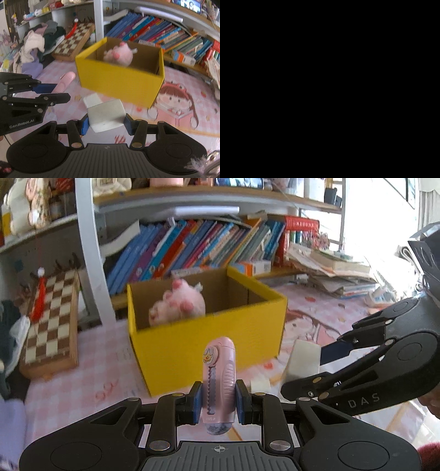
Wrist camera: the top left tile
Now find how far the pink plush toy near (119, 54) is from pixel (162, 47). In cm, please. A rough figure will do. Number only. 31
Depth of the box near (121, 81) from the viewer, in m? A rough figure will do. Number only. 0.25
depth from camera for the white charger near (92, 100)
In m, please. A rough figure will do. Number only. 0.28
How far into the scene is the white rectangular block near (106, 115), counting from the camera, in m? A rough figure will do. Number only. 0.12
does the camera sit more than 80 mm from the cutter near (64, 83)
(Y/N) Y.
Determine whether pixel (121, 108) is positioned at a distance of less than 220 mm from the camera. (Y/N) Y.
